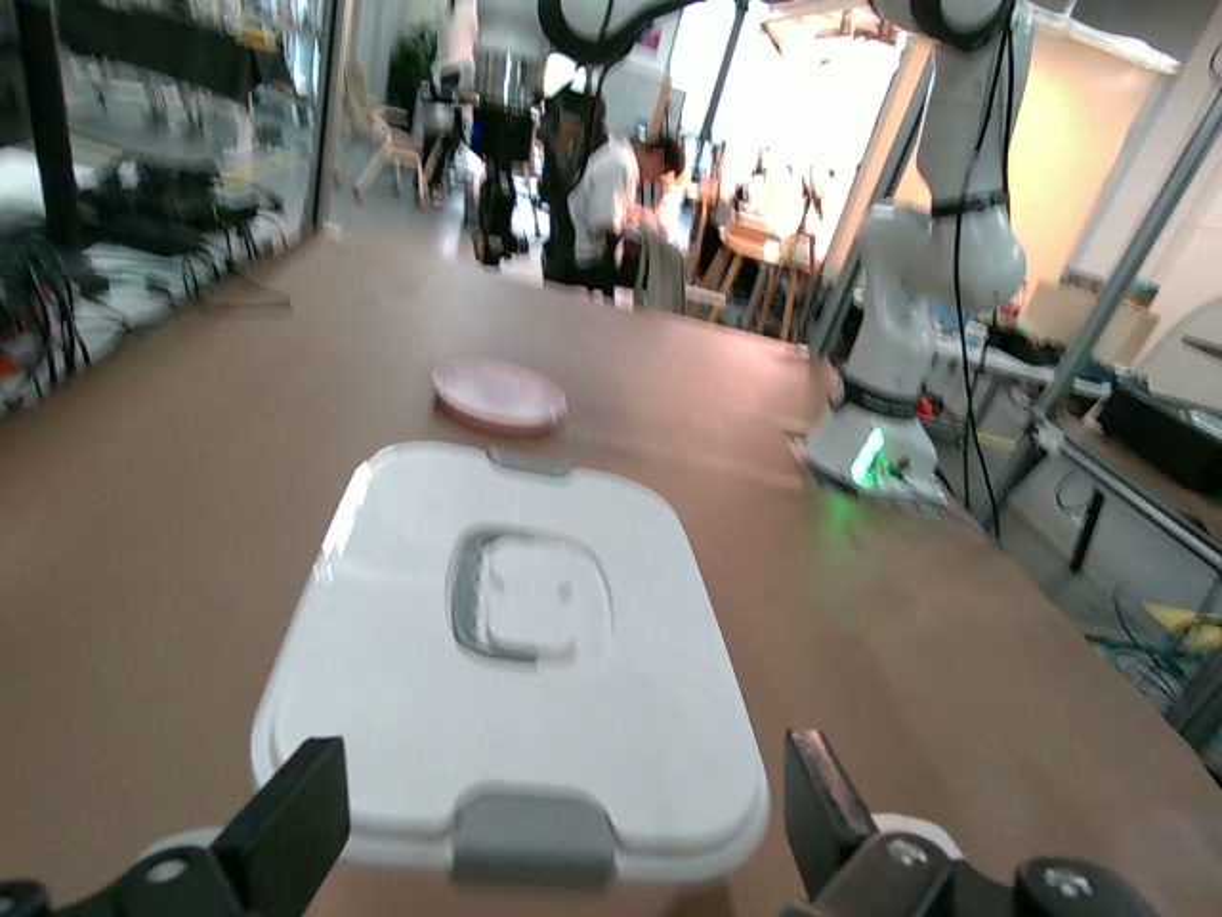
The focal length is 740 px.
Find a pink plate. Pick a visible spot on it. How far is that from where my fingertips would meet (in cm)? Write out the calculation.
Where the fingertips would meet: at (570, 746), depth ≈ 16.4 cm
Pink plate: at (493, 396), depth ≈ 101.1 cm
Ahead = object depth - fingertip depth = 101.1 - 16.4 = 84.7 cm
Right of the fingertips ≈ -15.8 cm
Down from the fingertips ≈ -15.8 cm
Straight-line distance = √(ahead² + right² + down²) = √(84.7² + (-15.8)² + (-15.8)²) = 87.6 cm
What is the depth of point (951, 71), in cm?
82.1
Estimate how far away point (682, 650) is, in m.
0.427
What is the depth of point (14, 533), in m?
0.577
